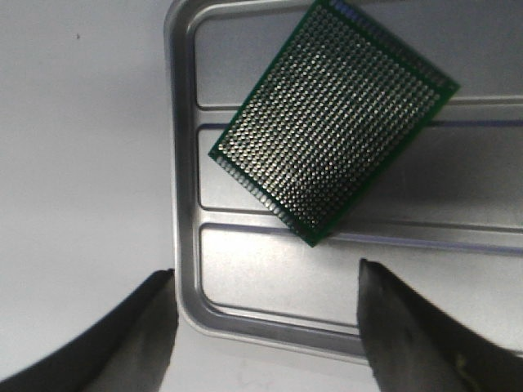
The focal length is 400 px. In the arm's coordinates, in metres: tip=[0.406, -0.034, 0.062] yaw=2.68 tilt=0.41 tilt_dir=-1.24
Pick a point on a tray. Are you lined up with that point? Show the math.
Tray: at (440, 218)
Going straight down, the gripper lands at: (306, 253)
Gap right in the picture ≈ 0.050 m
Gap up in the picture ≈ 0.017 m
Picture right, in the arm's axes = (cos(yaw), sin(yaw)) = (cos(2.68), sin(2.68)) = (-0.895, 0.445)
Picture up, in the arm's axes = (-sin(yaw), cos(yaw)) = (-0.445, -0.895)
Move = gap right × picture right + gap up × picture up = 0.050 × (-0.895, 0.445) + 0.017 × (-0.445, -0.895) = (-0.052, 0.007) m
Goal = tip + move = (0.406, -0.034) + (-0.052, 0.007) = (0.354, -0.027) m
Length of the move = √((-0.052)² + 0.007²) = 0.052 m
Lined up (within 0.02 m)? 0.052 ≥ 0.02, so no
